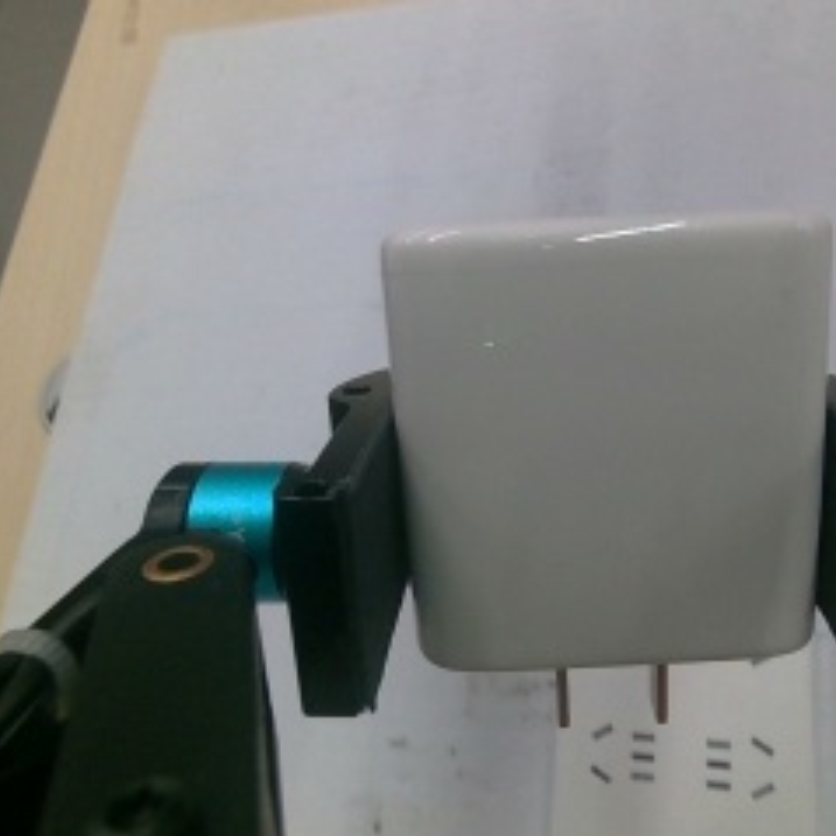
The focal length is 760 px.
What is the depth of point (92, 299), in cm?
41.8
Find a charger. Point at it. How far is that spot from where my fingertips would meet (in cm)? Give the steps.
Where the fingertips would meet: at (599, 433), depth ≈ 11.2 cm
Charger: at (603, 435), depth ≈ 8.5 cm
Forward = object depth − fingertip depth = 8.5 − 11.2 = -2.7 cm
Right of the fingertips ≈ -0.2 cm
Down from the fingertips ≈ 0.0 cm
Straight-line distance = √(forward² + right² + down²) = √((-2.7)² + (-0.2)² + 0.0²) = 2.7 cm
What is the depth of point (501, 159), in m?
0.384
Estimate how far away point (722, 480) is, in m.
0.087
